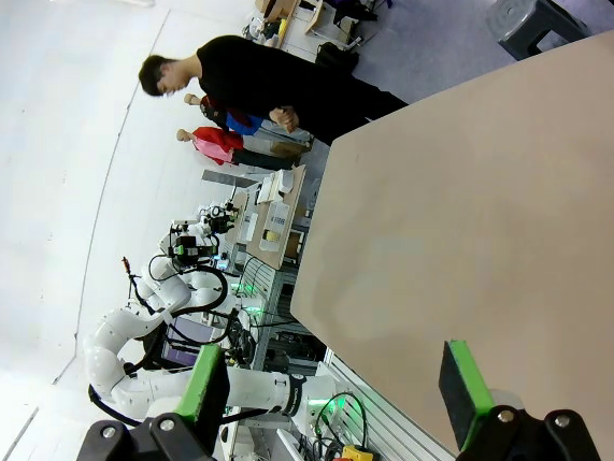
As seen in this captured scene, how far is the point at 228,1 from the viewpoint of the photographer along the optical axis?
192.35 inches

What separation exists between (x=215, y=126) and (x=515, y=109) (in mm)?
5218

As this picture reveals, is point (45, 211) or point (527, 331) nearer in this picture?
point (527, 331)

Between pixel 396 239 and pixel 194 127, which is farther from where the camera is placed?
pixel 194 127

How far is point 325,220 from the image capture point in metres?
1.160

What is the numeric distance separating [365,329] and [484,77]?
54.5 cm

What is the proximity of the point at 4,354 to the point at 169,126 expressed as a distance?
3.994m

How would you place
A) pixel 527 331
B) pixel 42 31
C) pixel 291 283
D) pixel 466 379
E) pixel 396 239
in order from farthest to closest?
pixel 42 31 → pixel 291 283 → pixel 396 239 → pixel 527 331 → pixel 466 379

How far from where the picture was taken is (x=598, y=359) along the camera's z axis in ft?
1.012

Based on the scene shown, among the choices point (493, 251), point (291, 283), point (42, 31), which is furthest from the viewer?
point (42, 31)

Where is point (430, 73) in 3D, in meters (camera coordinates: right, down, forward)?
(0.859, -1.111, 2.503)

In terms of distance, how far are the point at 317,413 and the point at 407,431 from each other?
354mm

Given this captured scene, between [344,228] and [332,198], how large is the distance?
0.167 metres

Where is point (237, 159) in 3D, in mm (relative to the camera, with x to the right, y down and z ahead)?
(-952, -966, 5198)

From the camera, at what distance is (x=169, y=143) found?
203.25 inches

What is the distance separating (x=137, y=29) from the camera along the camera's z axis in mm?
4785

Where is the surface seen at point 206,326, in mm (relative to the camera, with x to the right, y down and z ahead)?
(-676, 638, 2515)

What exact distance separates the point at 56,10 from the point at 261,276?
17.333 feet

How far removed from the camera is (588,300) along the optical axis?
1.123 ft

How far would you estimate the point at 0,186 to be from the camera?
4.195m

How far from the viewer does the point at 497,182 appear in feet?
1.737

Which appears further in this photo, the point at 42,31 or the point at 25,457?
the point at 42,31

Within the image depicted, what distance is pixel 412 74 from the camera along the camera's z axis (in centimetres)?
274.4
